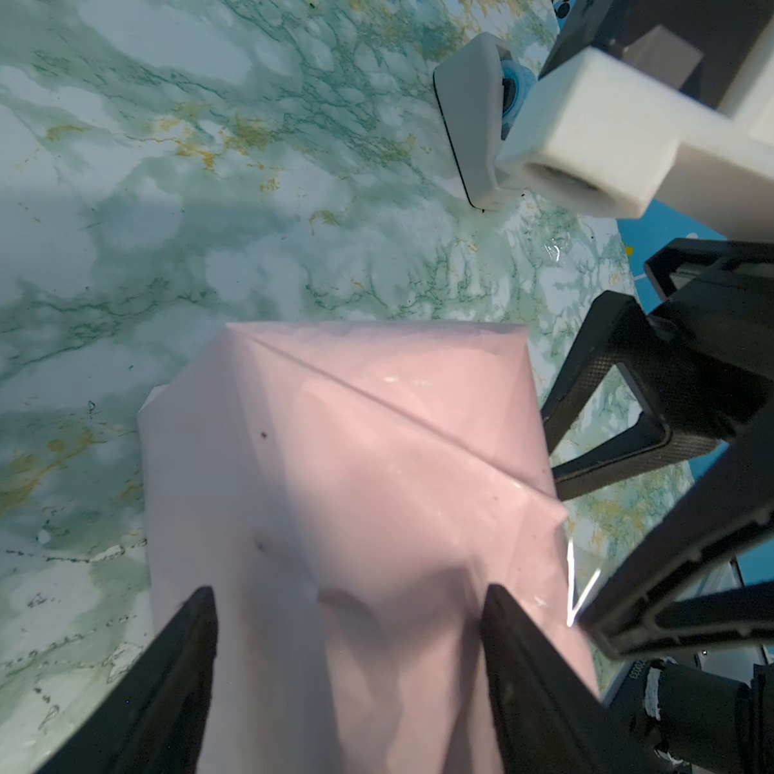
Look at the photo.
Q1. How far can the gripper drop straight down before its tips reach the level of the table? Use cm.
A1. 11.0

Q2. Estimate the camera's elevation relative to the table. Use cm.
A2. 19.5

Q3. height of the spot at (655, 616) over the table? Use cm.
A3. 14.6

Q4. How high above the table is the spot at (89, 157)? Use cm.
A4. 0.0

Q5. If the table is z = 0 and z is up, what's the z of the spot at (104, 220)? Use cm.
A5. 0.0

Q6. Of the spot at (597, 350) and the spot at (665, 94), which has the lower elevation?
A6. spot at (597, 350)

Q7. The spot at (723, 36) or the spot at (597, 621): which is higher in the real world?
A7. spot at (723, 36)

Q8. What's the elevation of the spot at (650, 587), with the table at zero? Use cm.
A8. 14.7

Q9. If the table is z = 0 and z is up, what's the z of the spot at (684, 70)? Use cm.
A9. 17.9

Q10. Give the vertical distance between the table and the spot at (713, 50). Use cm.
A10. 18.3

